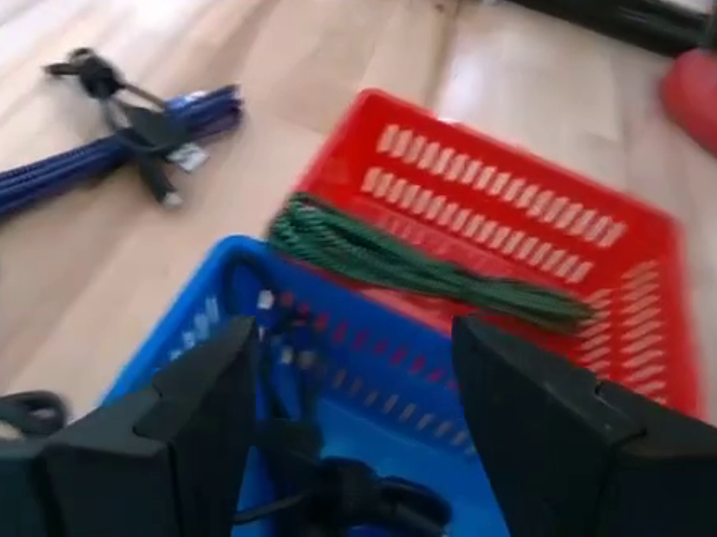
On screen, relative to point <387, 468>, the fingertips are higher.
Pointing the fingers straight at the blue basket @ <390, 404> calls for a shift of 0.02m to the right and 0.07m down.
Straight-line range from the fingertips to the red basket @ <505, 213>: 0.17m.
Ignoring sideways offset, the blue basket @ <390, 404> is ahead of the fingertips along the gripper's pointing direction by 0.07m.
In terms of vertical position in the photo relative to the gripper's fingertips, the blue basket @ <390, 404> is further down.
